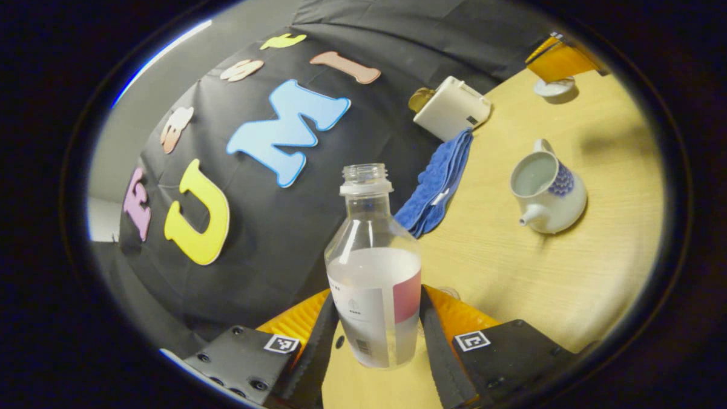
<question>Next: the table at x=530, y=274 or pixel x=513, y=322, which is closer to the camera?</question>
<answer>pixel x=513, y=322</answer>
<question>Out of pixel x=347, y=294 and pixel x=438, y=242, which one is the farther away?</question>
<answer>pixel x=438, y=242</answer>
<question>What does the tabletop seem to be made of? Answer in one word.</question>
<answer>Wood</answer>
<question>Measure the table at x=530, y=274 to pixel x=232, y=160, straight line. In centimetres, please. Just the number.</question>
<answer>81.3</answer>
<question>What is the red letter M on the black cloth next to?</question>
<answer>The M is light blue; it's near the U and I.</answer>
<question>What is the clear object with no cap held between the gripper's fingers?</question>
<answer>A bottle.</answer>
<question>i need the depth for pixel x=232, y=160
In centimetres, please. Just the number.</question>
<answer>55.3</answer>
